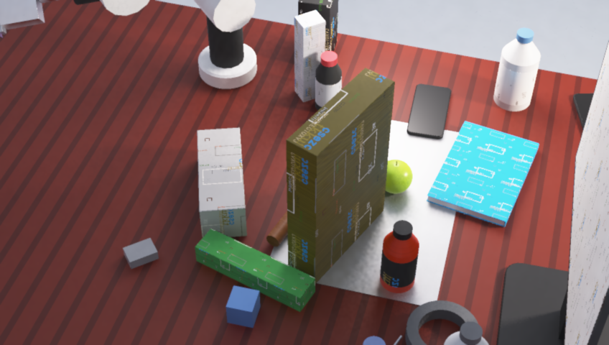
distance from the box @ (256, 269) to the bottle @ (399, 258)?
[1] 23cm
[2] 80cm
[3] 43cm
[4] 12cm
[1] 23cm

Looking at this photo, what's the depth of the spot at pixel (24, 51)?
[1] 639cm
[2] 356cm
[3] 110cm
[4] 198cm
[4] 198cm

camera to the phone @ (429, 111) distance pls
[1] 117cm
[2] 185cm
[2] 185cm

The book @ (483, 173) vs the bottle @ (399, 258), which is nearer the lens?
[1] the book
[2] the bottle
[2] the bottle

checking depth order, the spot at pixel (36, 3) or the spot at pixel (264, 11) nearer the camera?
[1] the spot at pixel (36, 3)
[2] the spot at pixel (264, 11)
[1] the spot at pixel (36, 3)

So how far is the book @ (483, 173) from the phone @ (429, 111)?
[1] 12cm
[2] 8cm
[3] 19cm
[3] 19cm

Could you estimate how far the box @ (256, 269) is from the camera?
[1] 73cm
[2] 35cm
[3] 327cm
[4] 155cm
[4] 155cm

